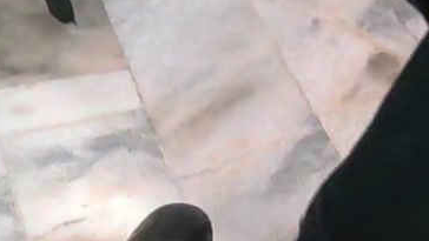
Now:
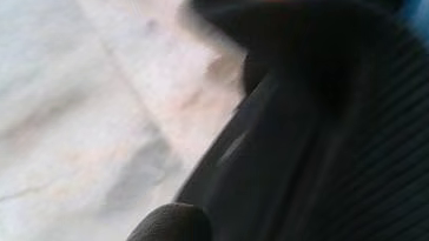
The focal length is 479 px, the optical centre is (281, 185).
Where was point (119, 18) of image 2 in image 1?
[287, 17]
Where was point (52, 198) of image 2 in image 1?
[225, 179]
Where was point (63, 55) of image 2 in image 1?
[237, 53]
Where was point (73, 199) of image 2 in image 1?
[242, 181]
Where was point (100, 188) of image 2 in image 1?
[265, 173]
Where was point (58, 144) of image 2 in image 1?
[231, 131]
